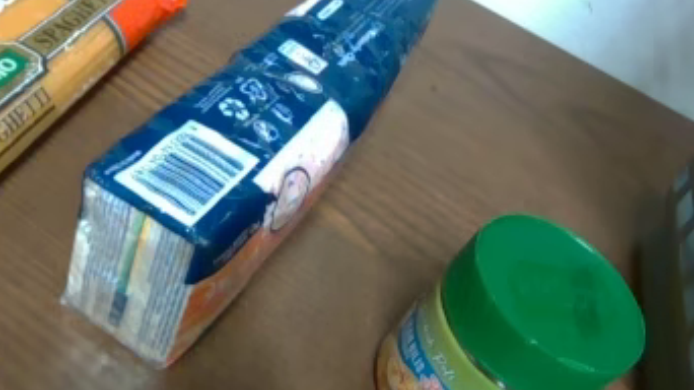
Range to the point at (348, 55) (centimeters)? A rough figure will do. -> 32 centimeters
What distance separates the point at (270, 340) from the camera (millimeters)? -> 276 millimeters
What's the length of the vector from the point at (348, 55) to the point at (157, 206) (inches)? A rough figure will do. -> 6 inches
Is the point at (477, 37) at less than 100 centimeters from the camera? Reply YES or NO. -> YES
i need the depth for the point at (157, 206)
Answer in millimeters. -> 203 millimeters
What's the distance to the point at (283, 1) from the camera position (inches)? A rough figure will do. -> 18 inches
